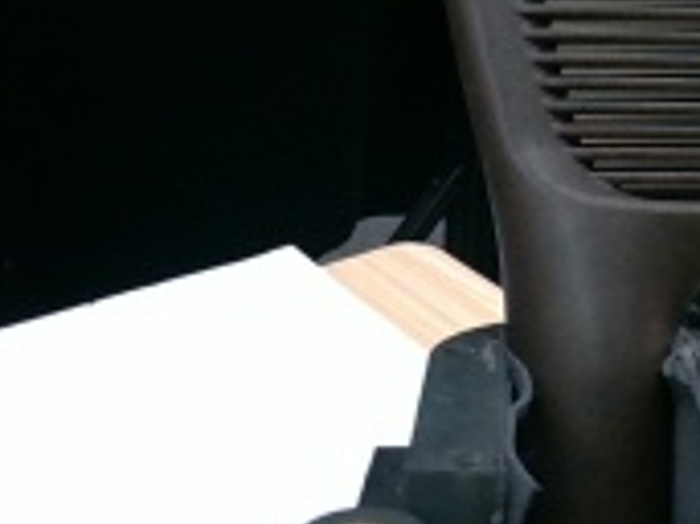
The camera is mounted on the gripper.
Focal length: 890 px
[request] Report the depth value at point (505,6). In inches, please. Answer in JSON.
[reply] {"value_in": 3.9}
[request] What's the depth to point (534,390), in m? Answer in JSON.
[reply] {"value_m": 0.096}
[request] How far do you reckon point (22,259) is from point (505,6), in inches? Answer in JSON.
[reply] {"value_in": 30.2}
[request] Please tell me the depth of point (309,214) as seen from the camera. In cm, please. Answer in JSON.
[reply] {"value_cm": 97.1}
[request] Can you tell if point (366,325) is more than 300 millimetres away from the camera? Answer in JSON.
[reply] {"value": true}
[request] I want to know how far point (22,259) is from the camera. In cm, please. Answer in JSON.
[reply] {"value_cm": 81.2}
